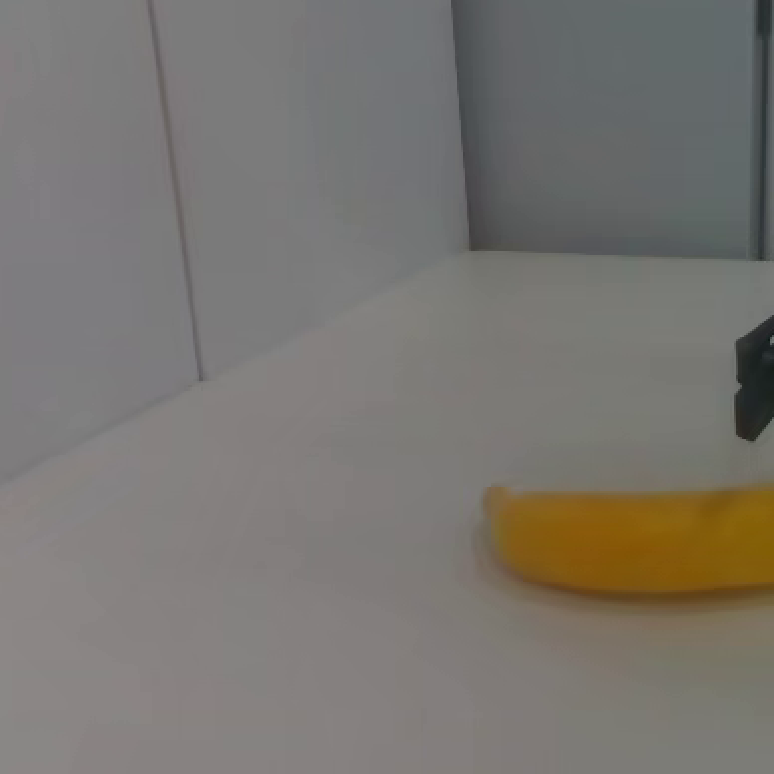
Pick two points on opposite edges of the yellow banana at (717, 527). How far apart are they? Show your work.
Actual span ≈ 3.7 cm
Opposite edges: (716, 492), (721, 591)
Apparent span = √((721 − 716)² + (591 − 492)²) = 99 px
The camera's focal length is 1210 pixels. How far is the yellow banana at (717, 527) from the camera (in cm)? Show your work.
Distance from the camera = focal length × actual span / apparent span = 1210 × 3.7 / 99 = 45.2 cm
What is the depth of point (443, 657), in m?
0.42
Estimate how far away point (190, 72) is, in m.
0.71
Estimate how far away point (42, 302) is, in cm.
62.4
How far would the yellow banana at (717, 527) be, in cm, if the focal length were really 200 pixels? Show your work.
Distance from the camera = focal length × actual span / apparent span = 200 × 3.7 / 99 = 7.5 cm
